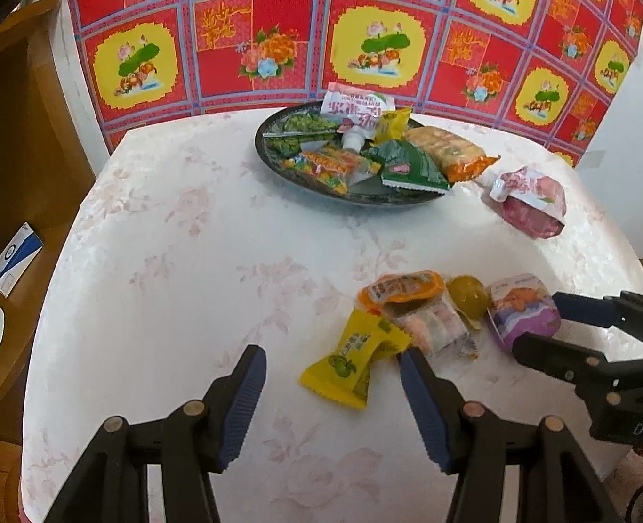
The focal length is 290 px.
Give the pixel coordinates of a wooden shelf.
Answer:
(0,167)

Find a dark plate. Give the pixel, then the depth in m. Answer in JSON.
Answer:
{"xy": [268, 137], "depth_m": 0.210}

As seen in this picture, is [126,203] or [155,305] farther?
[126,203]

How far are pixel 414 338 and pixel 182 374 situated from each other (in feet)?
0.388

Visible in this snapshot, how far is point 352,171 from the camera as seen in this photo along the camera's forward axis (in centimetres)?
19.3

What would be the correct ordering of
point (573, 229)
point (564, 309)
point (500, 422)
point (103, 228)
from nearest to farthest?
point (500, 422)
point (564, 309)
point (103, 228)
point (573, 229)

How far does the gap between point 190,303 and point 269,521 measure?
12.3cm

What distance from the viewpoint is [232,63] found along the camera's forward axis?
0.267 m

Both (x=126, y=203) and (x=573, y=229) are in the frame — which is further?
(x=573, y=229)

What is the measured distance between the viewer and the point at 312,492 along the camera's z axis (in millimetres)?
100

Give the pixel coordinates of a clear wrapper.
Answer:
(432, 327)

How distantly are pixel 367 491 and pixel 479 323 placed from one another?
4.49 inches

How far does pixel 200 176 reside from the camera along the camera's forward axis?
21.8 centimetres

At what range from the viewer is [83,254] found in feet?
0.541

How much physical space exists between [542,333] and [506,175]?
6.58 inches

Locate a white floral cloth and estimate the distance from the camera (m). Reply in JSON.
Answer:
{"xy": [201, 262], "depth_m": 0.169}

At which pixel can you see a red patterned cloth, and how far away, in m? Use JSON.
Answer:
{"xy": [295, 35], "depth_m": 0.251}

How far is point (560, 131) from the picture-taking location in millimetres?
362

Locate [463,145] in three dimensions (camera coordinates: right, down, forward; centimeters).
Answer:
(11.3, -9.5, 19.9)

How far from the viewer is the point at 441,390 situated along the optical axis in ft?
0.258

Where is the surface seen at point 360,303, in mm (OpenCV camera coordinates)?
(22, 24, 160)

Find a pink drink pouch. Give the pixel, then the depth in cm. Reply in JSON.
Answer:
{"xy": [529, 201], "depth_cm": 19.2}

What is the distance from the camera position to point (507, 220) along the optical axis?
0.713 ft
